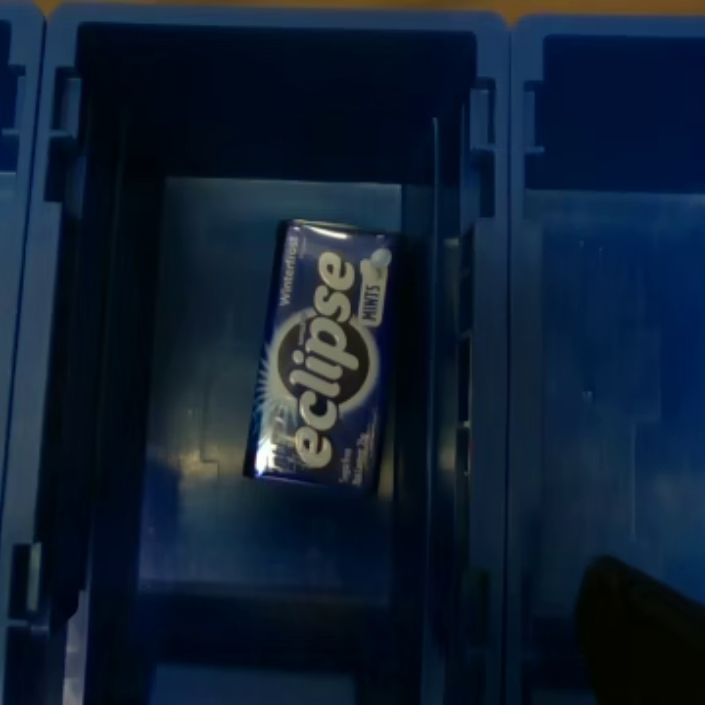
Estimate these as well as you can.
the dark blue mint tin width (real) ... 4 cm.
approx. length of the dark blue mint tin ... 8 cm.
